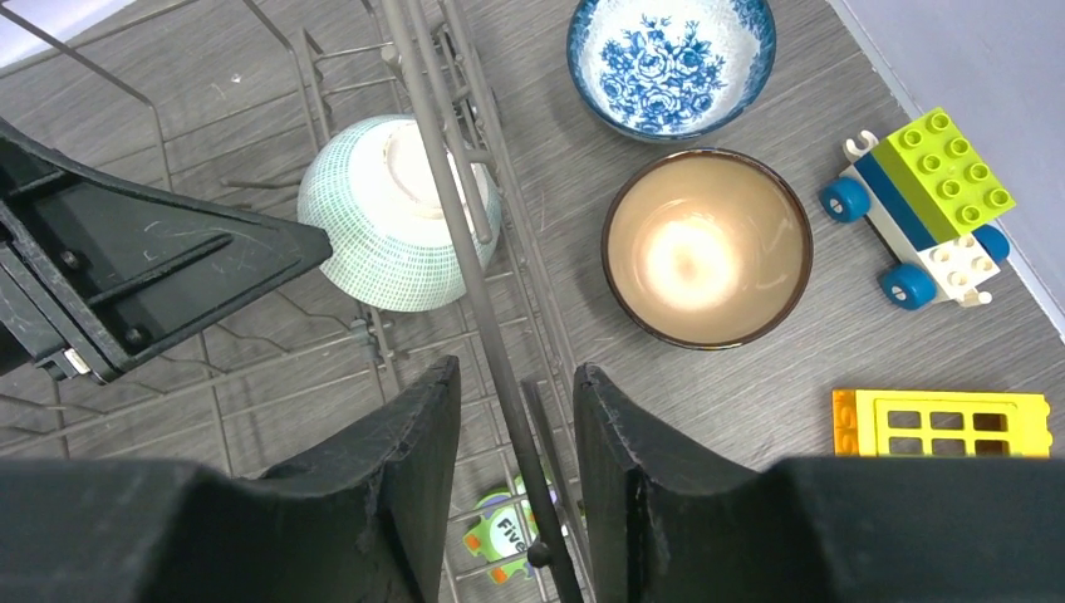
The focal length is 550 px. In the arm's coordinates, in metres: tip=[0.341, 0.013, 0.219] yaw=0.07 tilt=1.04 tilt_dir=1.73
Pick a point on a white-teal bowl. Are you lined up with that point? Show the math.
White-teal bowl: at (367, 189)
Spot straight below the gripper: (565, 386)
Offset right in the image ≈ -0.084 m
Offset up in the image ≈ 0.090 m
Image right, in the arm's axes = (cos(yaw), sin(yaw)) = (cos(0.07), sin(0.07)) = (0.998, 0.070)
Image up, in the arm's axes = (-sin(yaw), cos(yaw)) = (-0.070, 0.998)
Move = offset right × image right + offset up × image up = -0.084 × (0.998, 0.070) + 0.090 × (-0.070, 0.998) = (-0.090, 0.084) m
Target = tip + move = (0.341, 0.013) + (-0.090, 0.084) = (0.251, 0.097) m
Length of the move = √((-0.090)² + 0.084²) = 0.123 m
Lined up (within 0.02 m)? 0.123 ≥ 0.02, so no
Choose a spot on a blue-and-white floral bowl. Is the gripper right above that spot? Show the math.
Blue-and-white floral bowl: at (667, 57)
Spot straight below the gripper: (565, 386)
Offset right in the image ≈ 0.071 m
Offset up in the image ≈ 0.215 m
Image right, in the arm's axes = (cos(yaw), sin(yaw)) = (cos(0.07), sin(0.07)) = (0.998, 0.070)
Image up, in the arm's axes = (-sin(yaw), cos(yaw)) = (-0.070, 0.998)
Move = offset right × image right + offset up × image up = 0.071 × (0.998, 0.070) + 0.215 × (-0.070, 0.998) = (0.056, 0.220) m
Target = tip + move = (0.341, 0.013) + (0.056, 0.220) = (0.397, 0.233) m
Length of the move = √(0.056² + 0.220²) = 0.227 m
Lined up (within 0.02 m)? 0.227 ≥ 0.02, so no
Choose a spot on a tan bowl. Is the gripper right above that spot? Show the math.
Tan bowl: at (707, 241)
Spot straight below the gripper: (565, 386)
Offset right in the image ≈ 0.090 m
Offset up in the image ≈ 0.089 m
Image right, in the arm's axes = (cos(yaw), sin(yaw)) = (cos(0.07), sin(0.07)) = (0.998, 0.070)
Image up, in the arm's axes = (-sin(yaw), cos(yaw)) = (-0.070, 0.998)
Move = offset right × image right + offset up × image up = 0.090 × (0.998, 0.070) + 0.089 × (-0.070, 0.998) = (0.084, 0.095) m
Target = tip + move = (0.341, 0.013) + (0.084, 0.095) = (0.425, 0.108) m
Length of the move = √(0.084² + 0.095²) = 0.127 m
Lined up (within 0.02 m)? 0.127 ≥ 0.02, so no
